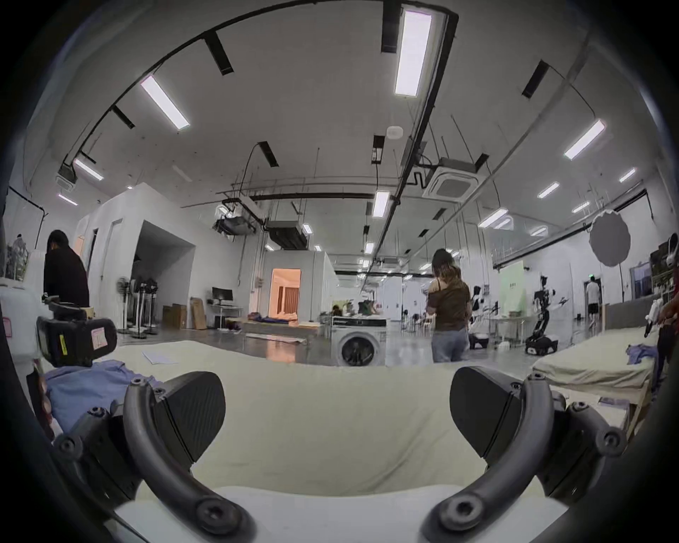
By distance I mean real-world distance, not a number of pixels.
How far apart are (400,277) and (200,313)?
762.4cm

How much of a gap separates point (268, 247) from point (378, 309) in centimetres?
609.3

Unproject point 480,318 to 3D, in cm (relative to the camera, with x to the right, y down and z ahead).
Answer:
(340.7, 112.8, 404.9)

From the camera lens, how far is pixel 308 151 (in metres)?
5.136

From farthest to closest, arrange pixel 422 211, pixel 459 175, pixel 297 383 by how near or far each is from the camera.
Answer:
pixel 422 211, pixel 459 175, pixel 297 383

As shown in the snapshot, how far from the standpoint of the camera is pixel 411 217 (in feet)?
28.377

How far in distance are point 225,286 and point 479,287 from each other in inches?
295.51

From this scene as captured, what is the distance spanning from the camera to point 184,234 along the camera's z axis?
13.841ft

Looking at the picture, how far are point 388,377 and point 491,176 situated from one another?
5.395 metres

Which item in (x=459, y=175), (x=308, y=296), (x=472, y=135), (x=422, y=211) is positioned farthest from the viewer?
(x=422, y=211)

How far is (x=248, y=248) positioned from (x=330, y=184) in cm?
368.1

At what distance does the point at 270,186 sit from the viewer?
665.3cm

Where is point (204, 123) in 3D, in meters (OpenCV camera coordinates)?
(-3.598, -3.967, 3.568)

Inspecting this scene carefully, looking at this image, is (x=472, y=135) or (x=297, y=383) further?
(x=472, y=135)

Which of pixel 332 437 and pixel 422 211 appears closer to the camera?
pixel 332 437

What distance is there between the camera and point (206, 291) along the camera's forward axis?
5.096 m

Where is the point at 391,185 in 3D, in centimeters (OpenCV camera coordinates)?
(175.3, -294.5, 633.2)

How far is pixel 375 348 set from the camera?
201.0 cm

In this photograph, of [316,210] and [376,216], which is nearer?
[376,216]

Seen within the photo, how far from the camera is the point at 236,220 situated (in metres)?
5.696

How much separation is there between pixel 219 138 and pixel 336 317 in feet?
19.309

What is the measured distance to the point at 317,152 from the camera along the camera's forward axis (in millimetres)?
5192

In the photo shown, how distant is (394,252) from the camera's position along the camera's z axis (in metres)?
9.592
